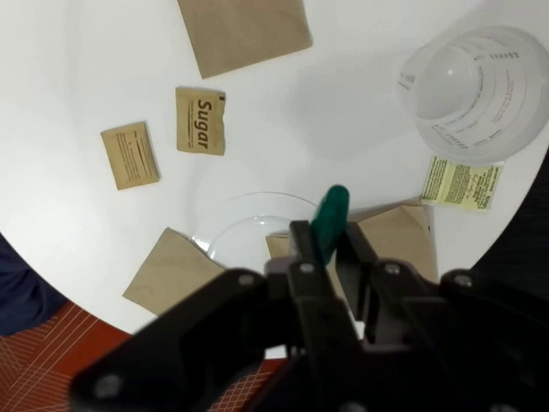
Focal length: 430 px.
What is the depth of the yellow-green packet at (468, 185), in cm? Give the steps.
True size: about 6.5 cm
Edges: (426, 179), (494, 189)
Size in the image = sqrt((494 - 426)^2 + (189 - 179)^2) = 69 px
Depth = focal length * true size / size in the image = 430 * 6.5 / 69 = 40.5 cm
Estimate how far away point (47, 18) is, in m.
0.404
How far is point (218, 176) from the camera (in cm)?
44.1
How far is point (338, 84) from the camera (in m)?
0.401
